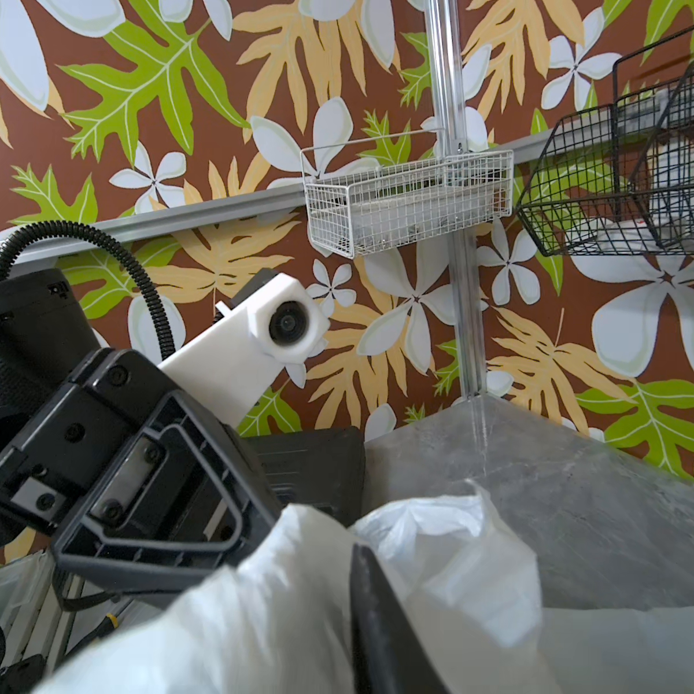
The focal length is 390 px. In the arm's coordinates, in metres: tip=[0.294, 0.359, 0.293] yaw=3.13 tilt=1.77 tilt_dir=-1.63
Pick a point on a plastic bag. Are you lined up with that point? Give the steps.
Plastic bag: at (254, 632)
Going straight down, the gripper lands at: (314, 568)
Offset right in the picture ≈ -0.008 m
Offset up in the picture ≈ -0.026 m
Picture right, in the arm's axes = (cos(yaw), sin(yaw)) = (cos(3.13), sin(3.13)) = (-1.000, 0.012)
Picture up, in the arm's axes = (-sin(yaw), cos(yaw)) = (-0.012, -1.000)
Move = offset right · picture right + offset up · picture up = -0.008 · (-1.000, 0.012) + (-0.026) · (-0.012, -1.000) = (0.008, 0.026) m
New position = tip + move = (0.294, 0.359) + (0.008, 0.026) = (0.302, 0.385) m
Length of the move = √(0.008² + 0.026²) = 0.027 m
Lined up (within 0.02 m)? 0.027 ≥ 0.02, so no
